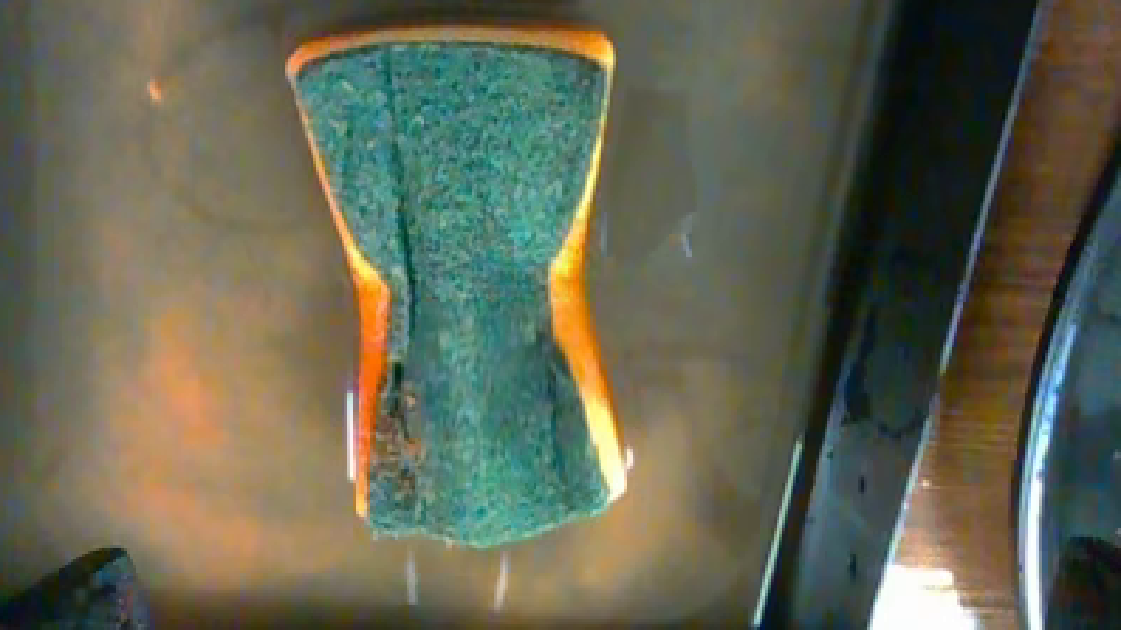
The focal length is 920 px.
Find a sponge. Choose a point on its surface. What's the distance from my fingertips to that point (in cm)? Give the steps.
Where the fingertips would meet: at (593, 595), depth ≈ 9.5 cm
Sponge: at (464, 283), depth ≈ 16.3 cm
Forward = object depth - fingertip depth = 16.3 - 9.5 = 6.8 cm
Right of the fingertips ≈ -2.4 cm
Down from the fingertips ≈ -3.1 cm
Straight-line distance = sqrt(forward^2 + right^2 + down^2) = sqrt(6.8^2 + (-2.4)^2 + (-3.1)^2) = 7.8 cm
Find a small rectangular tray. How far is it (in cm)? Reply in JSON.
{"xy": [69, 185], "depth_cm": 17.8}
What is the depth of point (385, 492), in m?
0.174
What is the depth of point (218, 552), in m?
0.203
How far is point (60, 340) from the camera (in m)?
0.186
